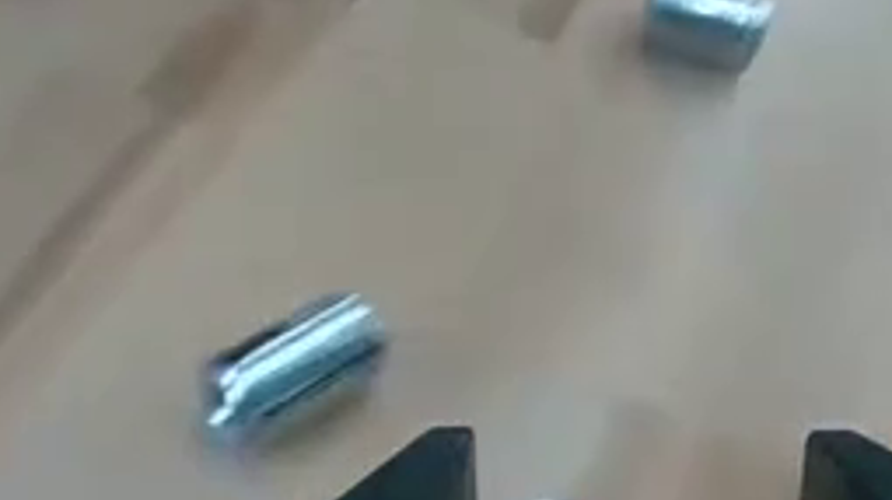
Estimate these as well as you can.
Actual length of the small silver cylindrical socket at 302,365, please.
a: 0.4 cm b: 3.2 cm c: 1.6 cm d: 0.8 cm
b
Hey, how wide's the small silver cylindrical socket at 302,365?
1.6 cm
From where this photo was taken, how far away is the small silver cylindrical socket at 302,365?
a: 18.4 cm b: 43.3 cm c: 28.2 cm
a
